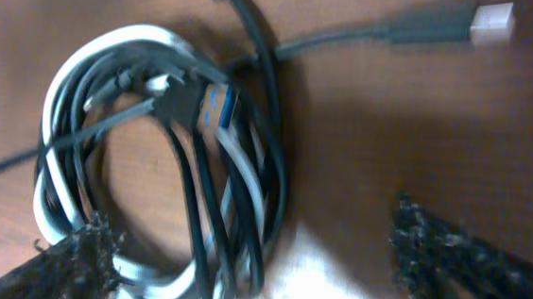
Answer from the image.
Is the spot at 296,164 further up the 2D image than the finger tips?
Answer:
Yes.
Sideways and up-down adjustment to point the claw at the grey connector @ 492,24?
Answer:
Lining up the fingers on the grey connector @ 492,24 means moving them 0.073 m to the right and 0.062 m up.
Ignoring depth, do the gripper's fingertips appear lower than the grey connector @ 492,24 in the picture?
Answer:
Yes.
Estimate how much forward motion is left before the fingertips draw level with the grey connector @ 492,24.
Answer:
Projected onto the approach axis, the distance from the fingertips to the grey connector @ 492,24 comes to 0.023 m.
